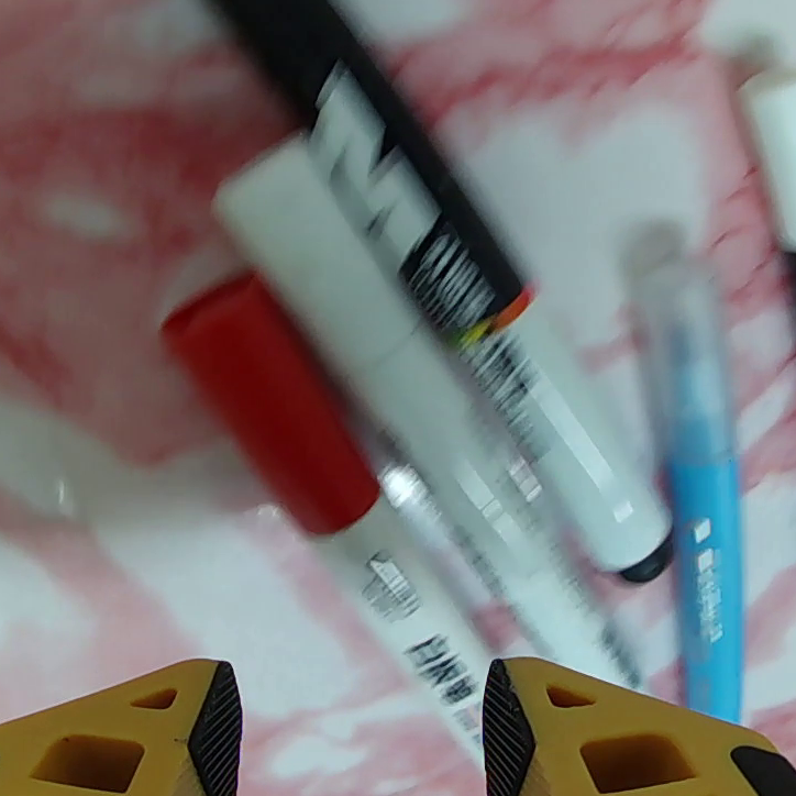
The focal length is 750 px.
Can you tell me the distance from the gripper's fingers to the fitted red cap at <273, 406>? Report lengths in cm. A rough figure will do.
4 centimetres.
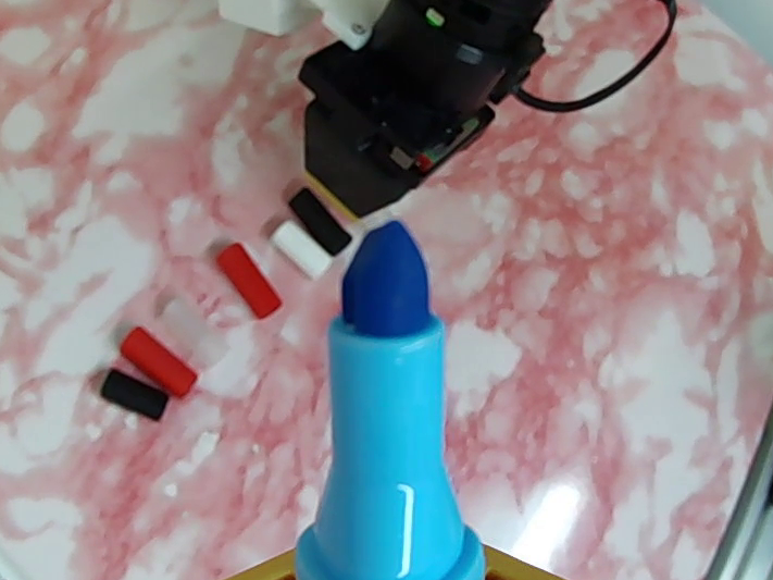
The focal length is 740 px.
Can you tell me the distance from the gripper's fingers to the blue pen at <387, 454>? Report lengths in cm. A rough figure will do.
5 centimetres.
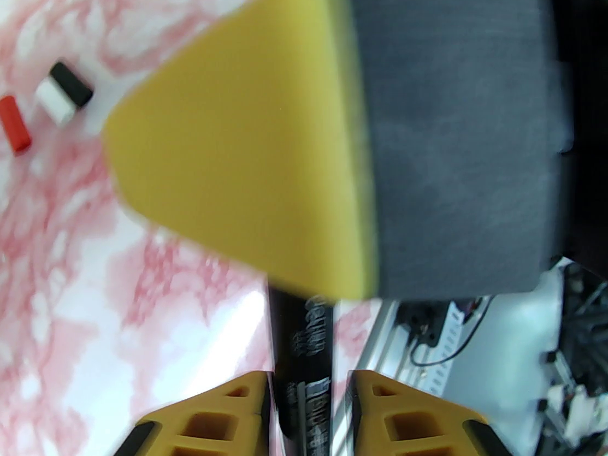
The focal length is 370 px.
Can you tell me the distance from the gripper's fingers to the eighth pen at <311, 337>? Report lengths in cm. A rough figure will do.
3 centimetres.
